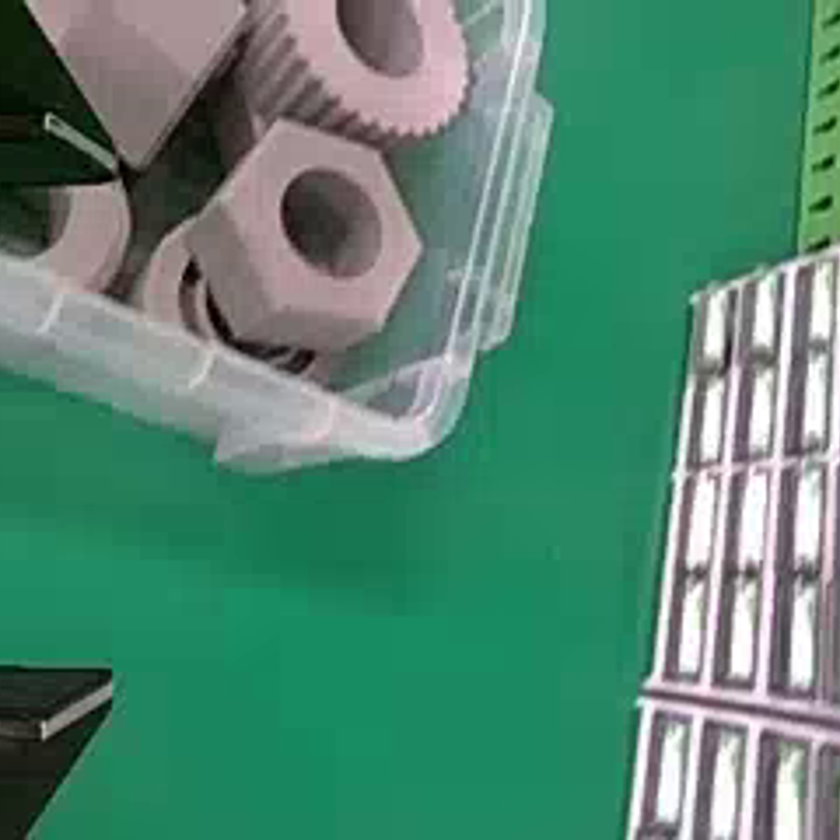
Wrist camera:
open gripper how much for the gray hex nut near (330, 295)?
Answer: 8.5 centimetres.
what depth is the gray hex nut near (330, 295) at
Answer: 32.2 centimetres.
